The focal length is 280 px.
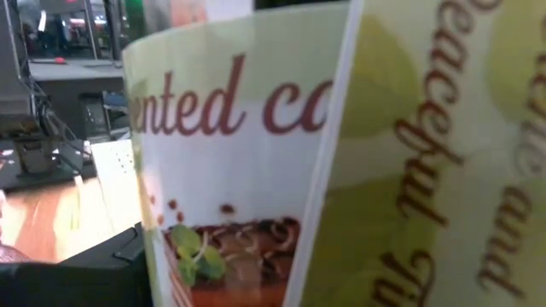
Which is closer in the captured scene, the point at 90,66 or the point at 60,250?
the point at 60,250

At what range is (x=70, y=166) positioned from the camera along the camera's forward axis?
52.6 cm

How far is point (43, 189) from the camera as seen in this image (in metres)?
0.494

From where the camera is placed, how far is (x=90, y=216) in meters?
0.426

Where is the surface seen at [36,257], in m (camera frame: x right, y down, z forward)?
(-0.302, 0.129, 0.340)

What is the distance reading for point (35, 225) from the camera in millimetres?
399

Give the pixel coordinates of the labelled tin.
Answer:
(255, 170)

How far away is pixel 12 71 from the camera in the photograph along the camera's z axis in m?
0.435

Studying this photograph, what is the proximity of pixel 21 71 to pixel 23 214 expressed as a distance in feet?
0.752

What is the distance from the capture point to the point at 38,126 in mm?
465

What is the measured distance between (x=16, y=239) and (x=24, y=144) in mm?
193

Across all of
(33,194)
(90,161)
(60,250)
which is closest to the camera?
(60,250)

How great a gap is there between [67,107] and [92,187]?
0.461 metres

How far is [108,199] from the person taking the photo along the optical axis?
192 millimetres

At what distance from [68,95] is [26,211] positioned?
0.503 m

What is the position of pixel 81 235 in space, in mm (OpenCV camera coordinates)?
(-277, 114, 383)

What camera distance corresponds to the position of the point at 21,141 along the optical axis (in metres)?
0.475

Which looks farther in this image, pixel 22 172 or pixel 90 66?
pixel 90 66
